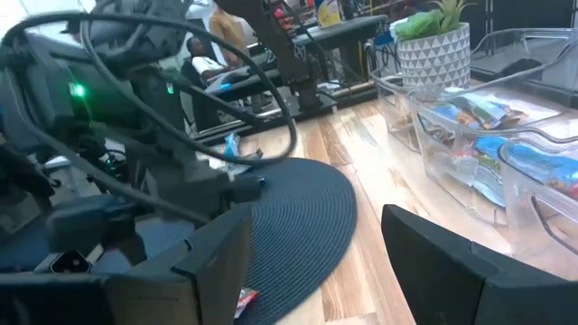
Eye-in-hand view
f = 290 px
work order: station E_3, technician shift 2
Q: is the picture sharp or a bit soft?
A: a bit soft and blurry
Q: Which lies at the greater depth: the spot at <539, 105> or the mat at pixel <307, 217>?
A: the spot at <539, 105>
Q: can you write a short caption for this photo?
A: a robot's gripper reaches over a wooden table set up with a few household items.
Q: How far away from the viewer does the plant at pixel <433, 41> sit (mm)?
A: 550 millimeters
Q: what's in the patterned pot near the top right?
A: a green plant
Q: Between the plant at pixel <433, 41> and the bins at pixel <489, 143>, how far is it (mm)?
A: 300 millimeters
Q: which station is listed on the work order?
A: the work order lists station E_3.
